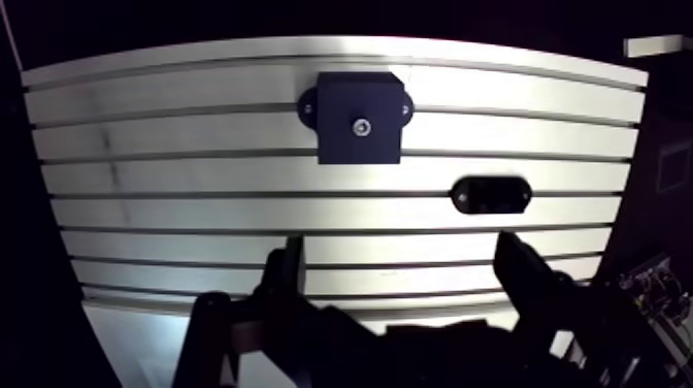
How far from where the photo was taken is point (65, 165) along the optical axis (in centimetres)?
42.2

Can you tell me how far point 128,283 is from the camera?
0.502m

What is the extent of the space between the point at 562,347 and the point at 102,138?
0.755m

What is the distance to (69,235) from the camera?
468 mm

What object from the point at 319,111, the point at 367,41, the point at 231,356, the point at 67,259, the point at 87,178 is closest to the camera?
the point at 231,356

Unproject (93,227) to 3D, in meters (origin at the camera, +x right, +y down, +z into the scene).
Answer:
(-0.323, 0.040, 0.466)

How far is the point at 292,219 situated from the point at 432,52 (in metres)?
0.242

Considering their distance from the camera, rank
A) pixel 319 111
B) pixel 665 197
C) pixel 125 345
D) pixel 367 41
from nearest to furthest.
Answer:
pixel 319 111 → pixel 367 41 → pixel 125 345 → pixel 665 197

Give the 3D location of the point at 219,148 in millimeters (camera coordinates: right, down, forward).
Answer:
(-122, -54, 417)

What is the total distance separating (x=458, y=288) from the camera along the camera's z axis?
1.665 feet

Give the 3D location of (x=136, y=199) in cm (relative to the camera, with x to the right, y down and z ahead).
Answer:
(-24.0, 0.2, 44.5)

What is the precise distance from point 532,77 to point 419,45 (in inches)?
5.33

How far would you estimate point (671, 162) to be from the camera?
144.8 cm

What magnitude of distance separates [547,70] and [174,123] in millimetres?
420

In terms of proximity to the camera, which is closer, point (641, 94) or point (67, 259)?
point (641, 94)

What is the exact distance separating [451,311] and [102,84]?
533 mm

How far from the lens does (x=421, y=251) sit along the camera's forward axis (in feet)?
1.575

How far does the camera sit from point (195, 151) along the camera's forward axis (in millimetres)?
418

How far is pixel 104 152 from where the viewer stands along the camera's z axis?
416 millimetres

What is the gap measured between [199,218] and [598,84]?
1.685 feet

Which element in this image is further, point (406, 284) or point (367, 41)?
point (406, 284)

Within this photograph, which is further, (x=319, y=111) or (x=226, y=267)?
(x=226, y=267)

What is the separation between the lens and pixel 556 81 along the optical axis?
382 millimetres
